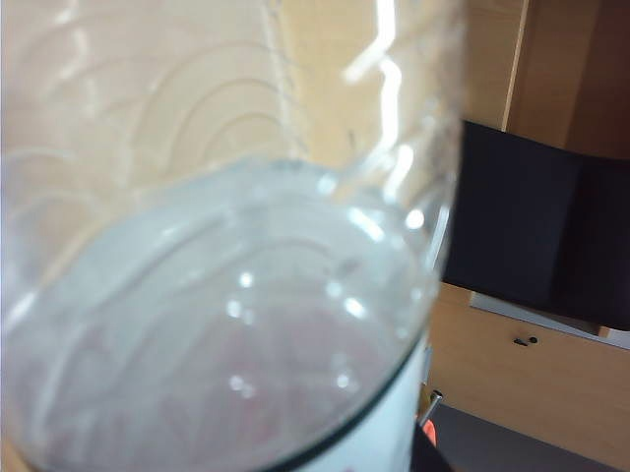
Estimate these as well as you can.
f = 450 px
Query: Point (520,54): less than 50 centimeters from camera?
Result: No.
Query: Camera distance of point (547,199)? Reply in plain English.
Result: It's 109.3 centimeters away.
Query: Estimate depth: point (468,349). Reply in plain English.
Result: I'd say 153.9 centimeters.
